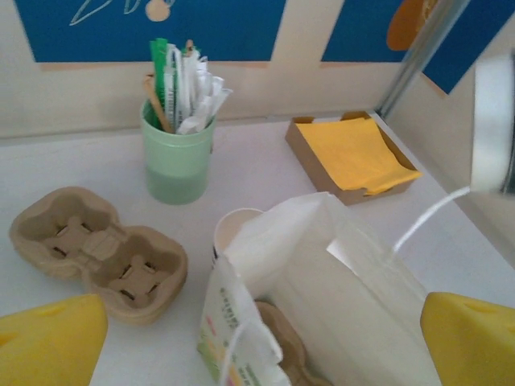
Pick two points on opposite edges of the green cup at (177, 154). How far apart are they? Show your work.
Actual span ≈ 9.4 cm
Opposite edges: (145, 150), (208, 159)
Span in pixels = √((208 - 145)² + (159 - 150)²) = 64 px
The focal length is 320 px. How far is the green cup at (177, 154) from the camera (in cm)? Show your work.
Distance from the camera = focal length · actual span / span in pixels = 320 · 9.4 / 64 = 47.0 cm
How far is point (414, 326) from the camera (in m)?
0.245
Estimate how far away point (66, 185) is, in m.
0.513
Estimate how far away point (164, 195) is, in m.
0.517
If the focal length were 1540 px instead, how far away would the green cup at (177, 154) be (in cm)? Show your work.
Distance from the camera = focal length · actual span / span in pixels = 1540 · 9.4 / 64 = 226.2 cm
